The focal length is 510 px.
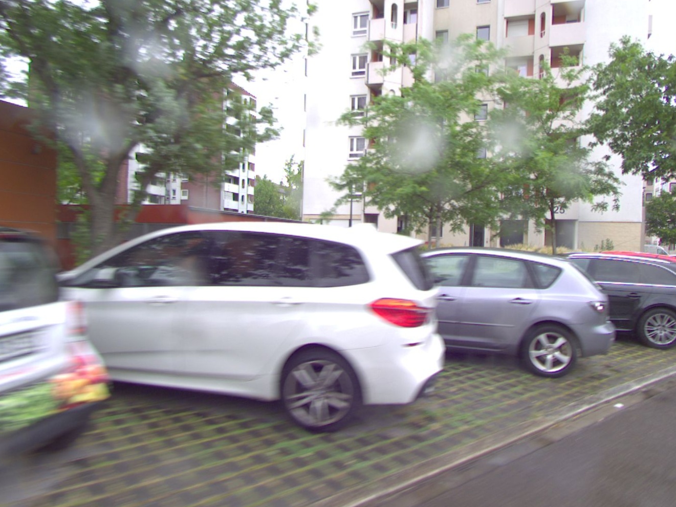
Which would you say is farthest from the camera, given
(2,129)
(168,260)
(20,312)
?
(2,129)

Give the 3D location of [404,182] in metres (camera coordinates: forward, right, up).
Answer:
(13.10, 1.70, 1.76)

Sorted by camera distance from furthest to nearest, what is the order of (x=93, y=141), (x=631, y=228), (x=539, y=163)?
1. (x=631, y=228)
2. (x=539, y=163)
3. (x=93, y=141)

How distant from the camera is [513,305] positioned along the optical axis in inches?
240

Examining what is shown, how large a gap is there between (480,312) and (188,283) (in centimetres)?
352

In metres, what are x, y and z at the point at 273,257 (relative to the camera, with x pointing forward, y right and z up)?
(4.25, -0.54, -0.03)

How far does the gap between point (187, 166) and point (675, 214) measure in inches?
1399

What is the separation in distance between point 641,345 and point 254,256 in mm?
6838

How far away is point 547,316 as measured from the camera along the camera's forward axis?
19.4ft

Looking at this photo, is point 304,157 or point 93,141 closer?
point 93,141

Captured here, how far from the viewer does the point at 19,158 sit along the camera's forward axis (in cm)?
1021

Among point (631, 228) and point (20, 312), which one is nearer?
point (20, 312)

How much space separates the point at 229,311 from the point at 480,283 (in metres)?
4.58

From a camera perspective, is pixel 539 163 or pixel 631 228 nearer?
pixel 539 163

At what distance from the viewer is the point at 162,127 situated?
9608mm

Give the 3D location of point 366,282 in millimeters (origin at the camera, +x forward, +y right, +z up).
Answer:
(4060, 225, -222)

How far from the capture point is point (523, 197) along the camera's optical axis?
60.2ft

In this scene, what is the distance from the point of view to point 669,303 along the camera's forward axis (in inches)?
322

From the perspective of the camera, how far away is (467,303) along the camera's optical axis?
623cm

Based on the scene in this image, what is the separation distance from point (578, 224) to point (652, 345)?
2534 cm

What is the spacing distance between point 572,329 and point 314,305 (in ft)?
11.6

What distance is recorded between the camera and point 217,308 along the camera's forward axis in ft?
13.9

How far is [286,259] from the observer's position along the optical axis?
4.32m
